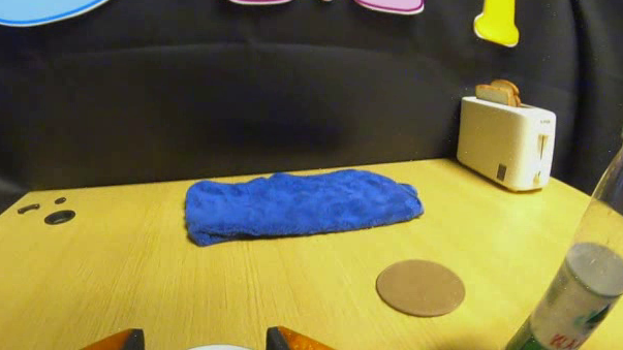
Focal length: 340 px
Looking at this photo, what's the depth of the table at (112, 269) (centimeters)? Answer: Approximately 30.9 cm
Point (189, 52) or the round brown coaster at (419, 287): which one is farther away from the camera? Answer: Point (189, 52)
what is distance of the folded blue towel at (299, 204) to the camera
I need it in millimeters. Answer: Approximately 451 mm
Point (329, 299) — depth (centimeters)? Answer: Approximately 29.8 cm
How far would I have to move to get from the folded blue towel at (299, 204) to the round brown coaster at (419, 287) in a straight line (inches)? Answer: Approximately 8.3 in
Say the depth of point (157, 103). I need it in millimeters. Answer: Approximately 455 mm
